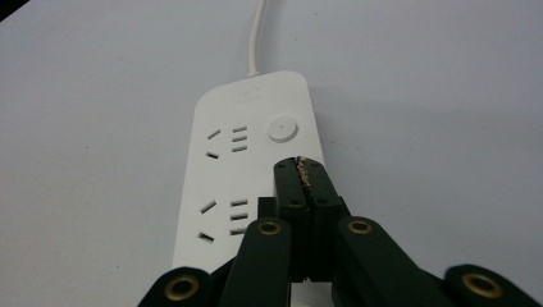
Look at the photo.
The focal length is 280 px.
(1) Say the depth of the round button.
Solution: 13.4 centimeters.
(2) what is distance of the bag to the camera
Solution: Not visible.
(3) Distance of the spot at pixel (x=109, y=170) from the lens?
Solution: 19.5 centimeters.
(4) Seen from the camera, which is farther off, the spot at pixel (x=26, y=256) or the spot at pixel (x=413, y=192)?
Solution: The spot at pixel (x=26, y=256).
